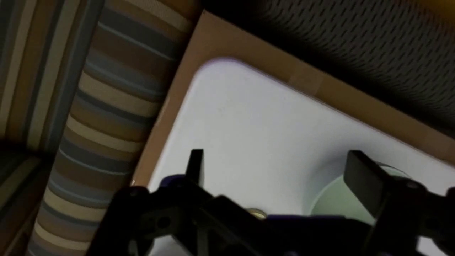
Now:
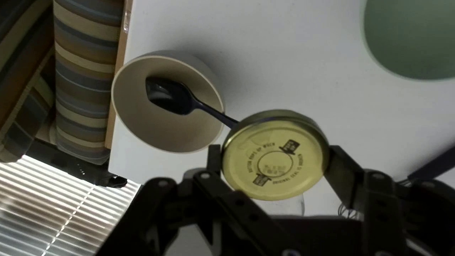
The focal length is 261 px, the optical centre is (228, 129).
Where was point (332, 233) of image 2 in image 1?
on the gripper
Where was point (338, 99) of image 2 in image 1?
out of view
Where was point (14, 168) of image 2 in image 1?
out of view
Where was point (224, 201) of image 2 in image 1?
on the gripper
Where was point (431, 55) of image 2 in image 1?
hidden
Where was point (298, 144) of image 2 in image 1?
out of view
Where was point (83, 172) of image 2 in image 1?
out of view
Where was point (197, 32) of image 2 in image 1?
hidden
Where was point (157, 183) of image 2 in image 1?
on the gripper
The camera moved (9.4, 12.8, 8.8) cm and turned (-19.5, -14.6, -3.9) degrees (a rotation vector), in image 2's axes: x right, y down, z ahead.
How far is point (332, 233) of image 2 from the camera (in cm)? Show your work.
In image 1: it moves with the camera, so can't triangulate
Estimated depth ≈ 8.8 cm
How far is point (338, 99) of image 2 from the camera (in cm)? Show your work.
In image 1: out of view, so can't triangulate
Estimated depth ≈ 36.2 cm
